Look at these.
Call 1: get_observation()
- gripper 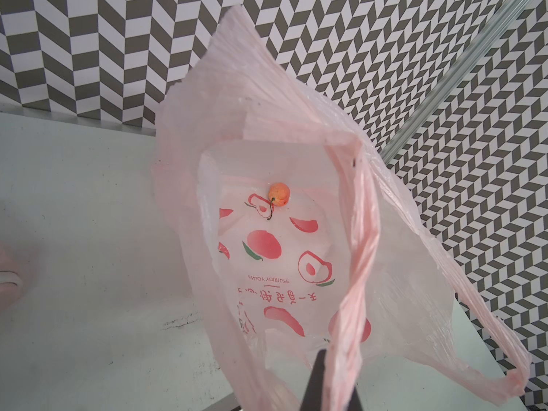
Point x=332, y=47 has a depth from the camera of 0.439 m.
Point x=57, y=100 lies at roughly 0.383 m from the camera.
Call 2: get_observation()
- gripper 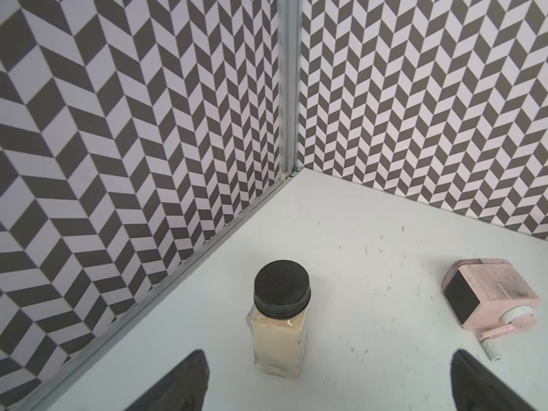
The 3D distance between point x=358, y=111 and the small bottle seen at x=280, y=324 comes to 0.412 m.
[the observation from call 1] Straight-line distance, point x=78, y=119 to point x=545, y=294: 0.920 m.
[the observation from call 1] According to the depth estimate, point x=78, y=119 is 0.404 m from the camera.
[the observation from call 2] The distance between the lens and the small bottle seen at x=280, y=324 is 0.184 m.
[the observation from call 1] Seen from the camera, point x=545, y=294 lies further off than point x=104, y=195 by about 0.088 m.
